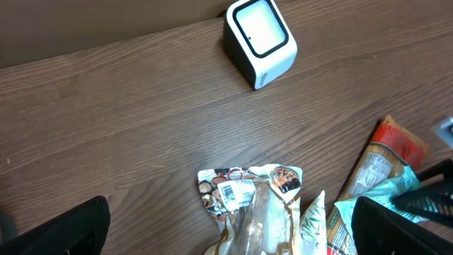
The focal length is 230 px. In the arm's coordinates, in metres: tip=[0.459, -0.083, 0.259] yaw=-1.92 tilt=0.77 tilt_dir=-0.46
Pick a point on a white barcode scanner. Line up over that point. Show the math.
White barcode scanner: pixel (258, 39)
Going straight down, the gripper lands at: (208, 204)
Gap right in the image ≈ 0.068 m
Gap up in the image ≈ 0.241 m
Image right, in the arm's axes = (cos(yaw), sin(yaw)) = (cos(-1.92), sin(-1.92)) = (-0.342, -0.940)
Image up, in the arm's axes = (-sin(yaw), cos(yaw)) = (0.940, -0.342)
Move = gap right × image right + gap up × image up = 0.068 × (-0.342, -0.940) + 0.241 × (0.940, -0.342) = (0.203, -0.146) m
Goal = tip + move = (0.459, -0.083) + (0.203, -0.146) = (0.662, -0.229) m
Length of the move = √(0.203² + (-0.146)²) = 0.250 m
Lined up already (within 0.02 m)? 0.250 ≥ 0.02, so no
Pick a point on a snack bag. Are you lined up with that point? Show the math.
Snack bag: pixel (250, 195)
Going straight down, the gripper lands at: (208, 204)
Gap right in the image ≈ 0.057 m
Gap up in the image ≈ 0.012 m
Image right, in the arm's axes = (cos(yaw), sin(yaw)) = (cos(-1.92), sin(-1.92)) = (-0.342, -0.940)
Image up, in the arm's axes = (-sin(yaw), cos(yaw)) = (0.940, -0.342)
Move = gap right × image right + gap up × image up = 0.057 × (-0.342, -0.940) + 0.012 × (0.940, -0.342) = (-0.008, -0.058) m
Goal = tip + move = (0.459, -0.083) + (-0.008, -0.058) = (0.451, -0.141) m
Length of the move = √((-0.008)² + (-0.058)²) = 0.059 m
Lined up (within 0.02 m)? 0.059 ≥ 0.02, so no
